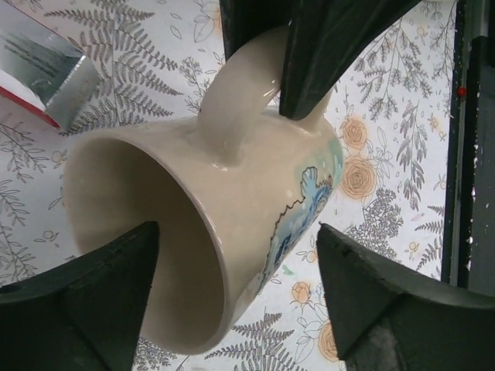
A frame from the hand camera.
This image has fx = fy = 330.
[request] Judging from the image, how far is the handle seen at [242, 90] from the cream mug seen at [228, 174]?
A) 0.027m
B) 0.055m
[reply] A
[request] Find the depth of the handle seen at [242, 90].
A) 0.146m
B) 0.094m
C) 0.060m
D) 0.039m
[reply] B
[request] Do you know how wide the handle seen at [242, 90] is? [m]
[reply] 0.017m.
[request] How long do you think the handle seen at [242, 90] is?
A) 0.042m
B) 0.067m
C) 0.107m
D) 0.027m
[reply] A
